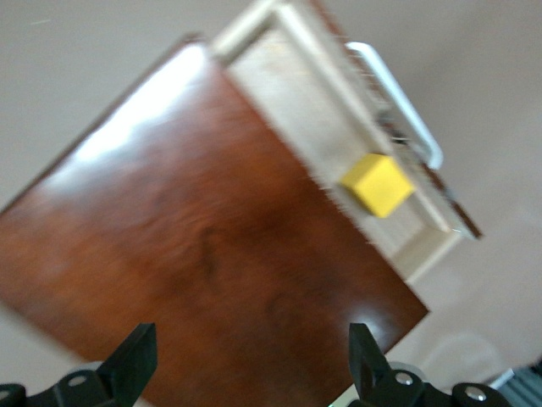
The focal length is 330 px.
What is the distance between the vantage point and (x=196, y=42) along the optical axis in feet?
0.80

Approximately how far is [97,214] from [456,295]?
24.06 inches

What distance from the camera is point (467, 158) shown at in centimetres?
54.4

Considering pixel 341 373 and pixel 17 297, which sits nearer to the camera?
pixel 17 297

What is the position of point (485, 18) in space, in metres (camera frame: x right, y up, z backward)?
(0.321, 0.286, -0.493)

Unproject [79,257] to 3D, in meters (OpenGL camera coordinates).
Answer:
(-0.156, -0.040, -0.262)

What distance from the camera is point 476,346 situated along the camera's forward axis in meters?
0.64

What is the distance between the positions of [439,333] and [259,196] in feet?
1.75

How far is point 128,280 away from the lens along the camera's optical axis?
27.4 centimetres

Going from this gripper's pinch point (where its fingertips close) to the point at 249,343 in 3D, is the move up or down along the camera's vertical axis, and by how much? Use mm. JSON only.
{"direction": "down", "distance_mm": 67}

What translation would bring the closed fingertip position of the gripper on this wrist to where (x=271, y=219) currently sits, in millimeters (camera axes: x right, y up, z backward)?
(8, 52, -121)

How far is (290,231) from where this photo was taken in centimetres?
29.2

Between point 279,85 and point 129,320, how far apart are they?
0.906 feet

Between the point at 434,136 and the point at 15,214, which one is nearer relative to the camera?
the point at 15,214

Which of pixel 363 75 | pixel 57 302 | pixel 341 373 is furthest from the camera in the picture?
pixel 341 373

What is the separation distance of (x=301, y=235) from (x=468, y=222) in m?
0.20

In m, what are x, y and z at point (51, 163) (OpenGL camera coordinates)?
(-0.295, 0.058, -0.431)

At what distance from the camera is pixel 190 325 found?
29.4cm

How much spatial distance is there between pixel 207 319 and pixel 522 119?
23.39 inches

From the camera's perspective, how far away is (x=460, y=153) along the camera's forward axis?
53.9cm

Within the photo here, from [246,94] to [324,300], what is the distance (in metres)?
0.20

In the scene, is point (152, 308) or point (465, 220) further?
point (465, 220)

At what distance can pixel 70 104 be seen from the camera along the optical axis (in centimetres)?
41.9

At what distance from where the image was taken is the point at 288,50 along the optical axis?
0.35 meters

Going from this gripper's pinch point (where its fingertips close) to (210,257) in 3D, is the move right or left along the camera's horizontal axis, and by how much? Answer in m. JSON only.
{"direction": "left", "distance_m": 0.044}

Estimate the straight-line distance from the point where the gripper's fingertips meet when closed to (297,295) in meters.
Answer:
0.15

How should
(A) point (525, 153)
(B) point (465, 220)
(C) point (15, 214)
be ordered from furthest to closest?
(A) point (525, 153)
(B) point (465, 220)
(C) point (15, 214)
